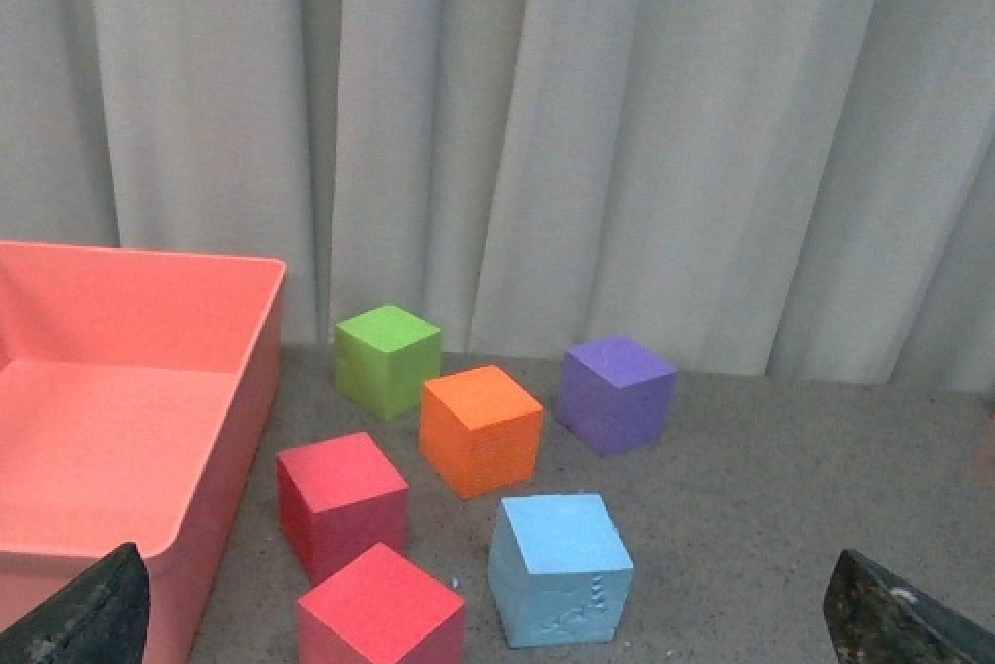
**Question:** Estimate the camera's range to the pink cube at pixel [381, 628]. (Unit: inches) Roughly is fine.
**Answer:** 15 in

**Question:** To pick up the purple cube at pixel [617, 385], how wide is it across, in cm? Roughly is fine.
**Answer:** 8 cm

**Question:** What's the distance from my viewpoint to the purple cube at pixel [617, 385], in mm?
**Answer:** 578 mm

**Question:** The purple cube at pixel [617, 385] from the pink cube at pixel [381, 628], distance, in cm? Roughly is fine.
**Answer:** 28 cm

